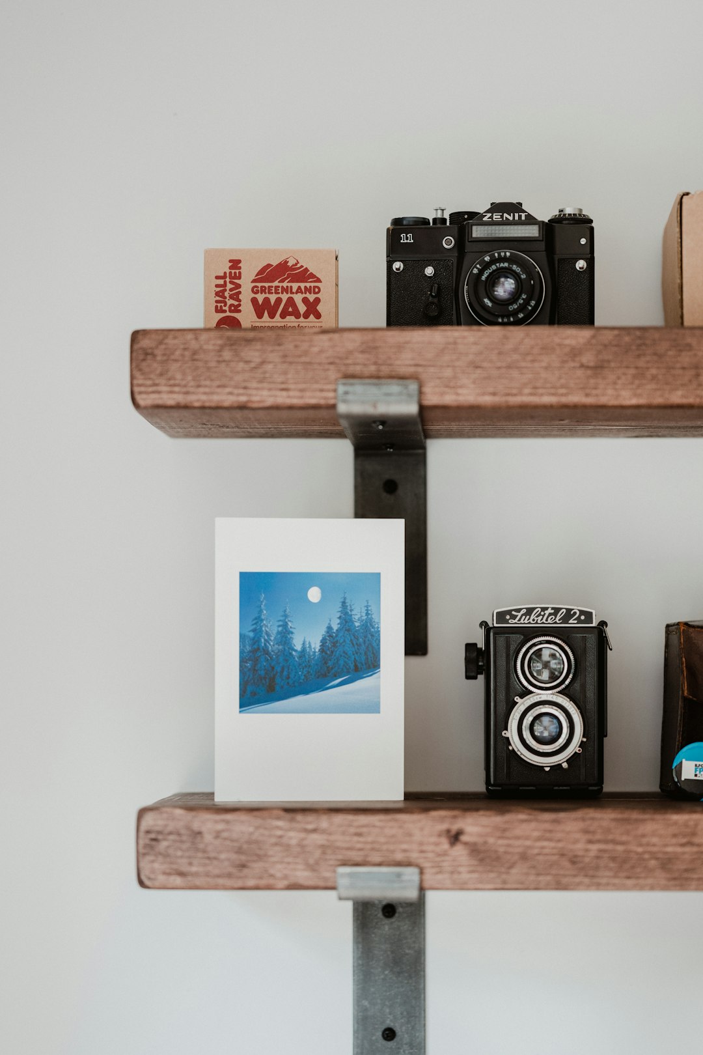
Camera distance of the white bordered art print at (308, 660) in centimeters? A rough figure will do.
approx. 96 centimetres

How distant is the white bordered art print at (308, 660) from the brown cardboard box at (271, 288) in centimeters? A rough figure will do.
approx. 25 centimetres

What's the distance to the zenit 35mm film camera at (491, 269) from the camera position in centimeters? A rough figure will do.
approx. 93 centimetres

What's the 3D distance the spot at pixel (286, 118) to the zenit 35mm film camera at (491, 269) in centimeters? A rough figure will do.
approx. 24 centimetres

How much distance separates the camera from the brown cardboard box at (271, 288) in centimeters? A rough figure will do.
approx. 95 centimetres

